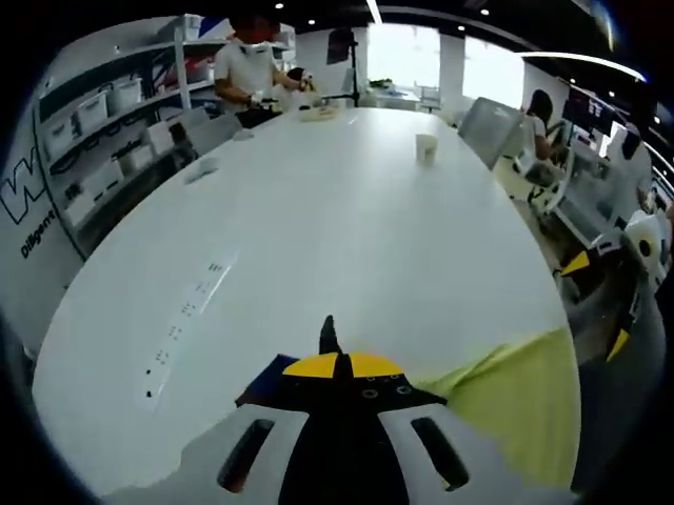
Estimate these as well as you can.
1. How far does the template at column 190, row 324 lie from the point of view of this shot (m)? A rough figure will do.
0.24
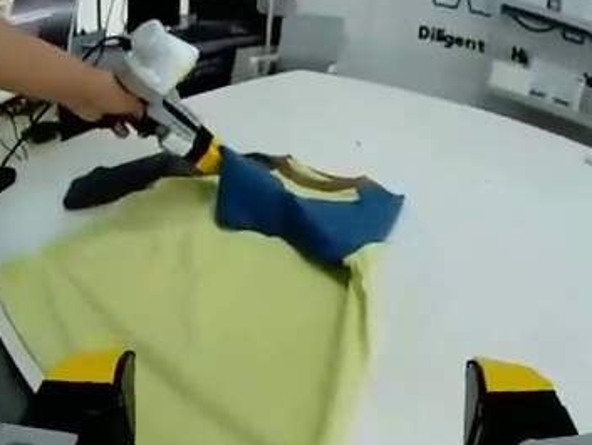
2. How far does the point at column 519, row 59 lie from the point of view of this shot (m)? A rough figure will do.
2.01
